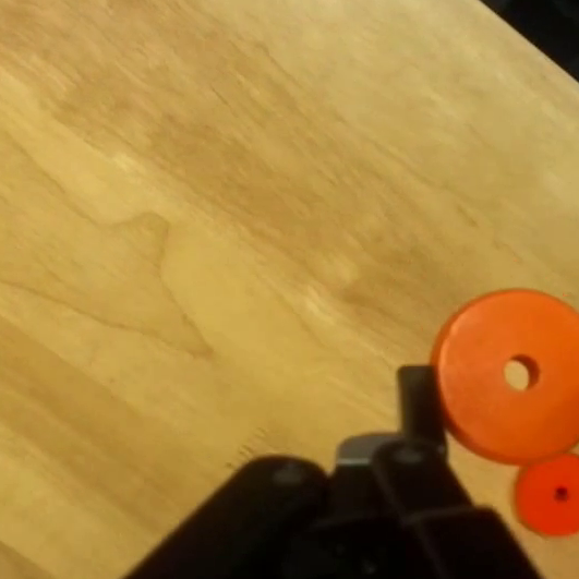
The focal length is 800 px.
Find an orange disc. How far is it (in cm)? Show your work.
Position in the image: (515, 410)
Opposite edges: (500, 290), (542, 460)
Size in the image = √((542 − 500)² + (460 − 290)²) = 175 px
Actual size ≈ 3.5 cm
Depth = focal length × actual size ÷ size in the image = 800 × 3.5 ÷ 175 = 16.0 cm
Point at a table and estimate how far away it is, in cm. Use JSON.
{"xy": [86, 147], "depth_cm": 32.3}
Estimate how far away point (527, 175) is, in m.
0.345
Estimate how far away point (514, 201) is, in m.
0.345
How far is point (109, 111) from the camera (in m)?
0.323
